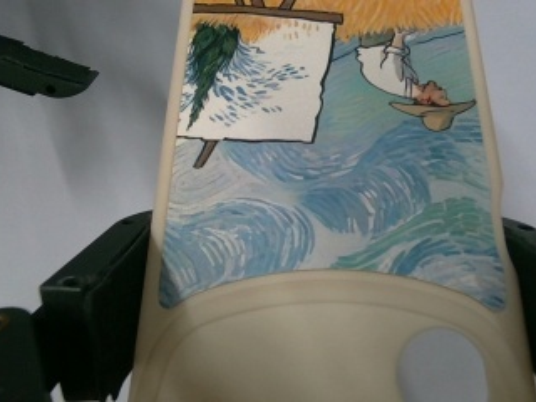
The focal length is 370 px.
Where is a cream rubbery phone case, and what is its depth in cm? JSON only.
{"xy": [329, 253], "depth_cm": 6.9}
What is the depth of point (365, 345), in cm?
6.6
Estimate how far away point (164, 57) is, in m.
0.197
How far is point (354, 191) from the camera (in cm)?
7.0
